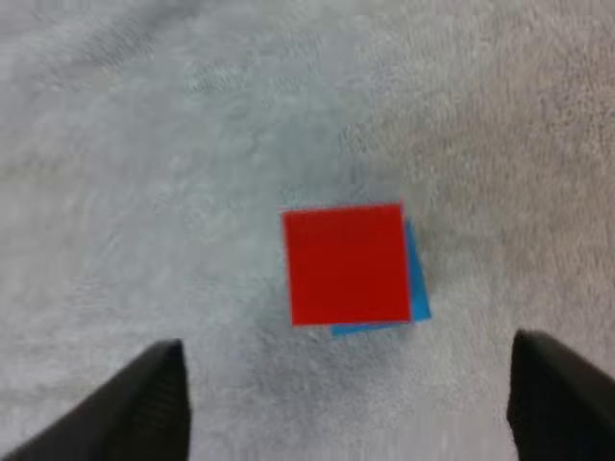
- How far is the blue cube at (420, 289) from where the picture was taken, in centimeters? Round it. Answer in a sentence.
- The range from the camera to the blue cube at (420, 289) is 22 cm.
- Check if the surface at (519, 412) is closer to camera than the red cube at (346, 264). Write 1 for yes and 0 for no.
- 1
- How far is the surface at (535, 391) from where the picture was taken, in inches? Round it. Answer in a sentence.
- The camera is separated from the surface at (535, 391) by 4 in.
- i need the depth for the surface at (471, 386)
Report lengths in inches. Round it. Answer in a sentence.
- From the lens, the surface at (471, 386) is about 10 in away.
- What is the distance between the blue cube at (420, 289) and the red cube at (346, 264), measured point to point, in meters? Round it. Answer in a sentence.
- A string stretched from the blue cube at (420, 289) to the red cube at (346, 264) would measure 0.05 m.
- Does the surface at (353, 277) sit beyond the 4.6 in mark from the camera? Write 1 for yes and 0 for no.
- 1
